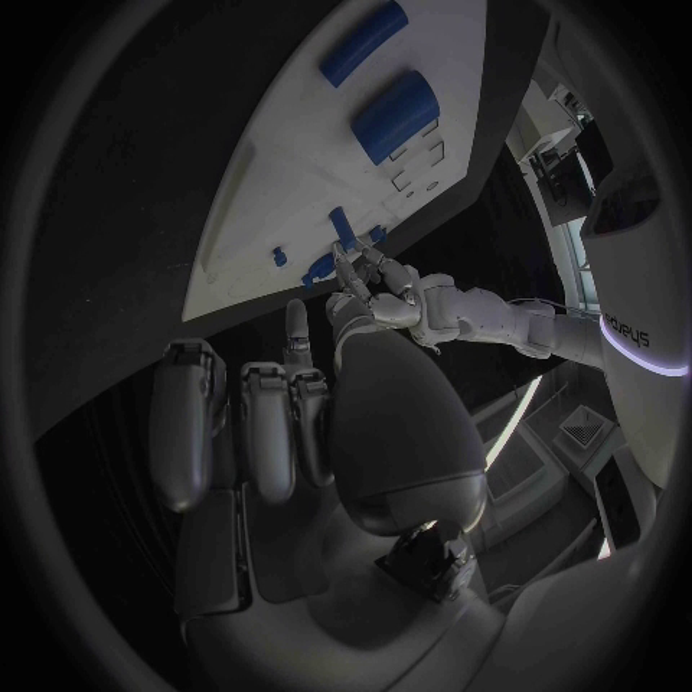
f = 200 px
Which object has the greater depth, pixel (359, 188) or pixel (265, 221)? pixel (359, 188)
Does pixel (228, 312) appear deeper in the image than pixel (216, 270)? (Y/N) Y
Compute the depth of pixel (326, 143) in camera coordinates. approximately 0.115 m
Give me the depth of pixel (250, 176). approximately 0.093 m
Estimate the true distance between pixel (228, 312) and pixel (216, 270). approximately 0.161 m
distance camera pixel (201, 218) approximately 0.113 m
